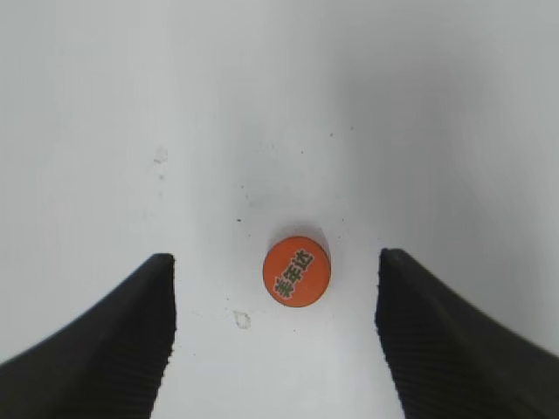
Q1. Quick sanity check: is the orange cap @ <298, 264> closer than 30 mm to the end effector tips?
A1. Nope.

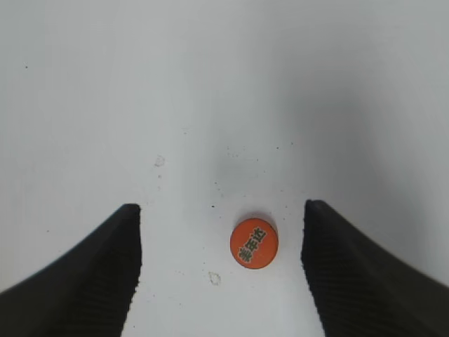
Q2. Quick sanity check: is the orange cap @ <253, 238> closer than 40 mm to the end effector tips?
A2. Nope.

